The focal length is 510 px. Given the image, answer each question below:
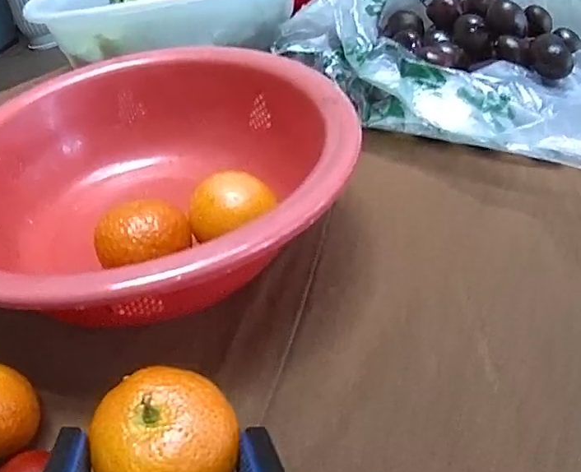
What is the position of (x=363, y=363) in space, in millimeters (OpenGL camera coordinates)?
(28, -46, -182)

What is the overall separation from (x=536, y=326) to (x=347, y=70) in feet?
0.636

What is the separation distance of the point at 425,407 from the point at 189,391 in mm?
94

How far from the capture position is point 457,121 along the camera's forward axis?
0.835ft

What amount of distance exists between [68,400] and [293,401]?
0.275 ft

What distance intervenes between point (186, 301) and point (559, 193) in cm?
22.2

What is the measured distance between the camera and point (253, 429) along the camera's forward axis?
114mm

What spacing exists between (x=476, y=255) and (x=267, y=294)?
3.96 inches

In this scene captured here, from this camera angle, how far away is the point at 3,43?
7.030ft

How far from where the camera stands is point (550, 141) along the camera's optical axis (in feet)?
0.739

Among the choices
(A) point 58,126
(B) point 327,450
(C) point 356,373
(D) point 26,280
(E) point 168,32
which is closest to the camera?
(D) point 26,280

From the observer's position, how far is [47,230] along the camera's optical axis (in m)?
0.239

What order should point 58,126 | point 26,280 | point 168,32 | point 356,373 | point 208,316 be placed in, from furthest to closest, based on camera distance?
point 168,32
point 58,126
point 208,316
point 356,373
point 26,280

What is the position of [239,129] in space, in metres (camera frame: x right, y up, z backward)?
(-0.026, 0.058, -0.272)

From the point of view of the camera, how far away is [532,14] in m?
0.330

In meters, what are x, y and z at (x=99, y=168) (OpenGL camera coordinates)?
(-0.107, 0.041, -0.273)

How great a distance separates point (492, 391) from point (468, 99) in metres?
0.155

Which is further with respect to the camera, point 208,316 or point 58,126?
point 58,126

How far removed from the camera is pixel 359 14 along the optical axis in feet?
0.918

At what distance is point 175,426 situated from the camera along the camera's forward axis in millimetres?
103

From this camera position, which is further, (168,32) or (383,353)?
(168,32)

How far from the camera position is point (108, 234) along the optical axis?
7.54 inches

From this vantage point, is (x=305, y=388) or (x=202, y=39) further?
(x=202, y=39)
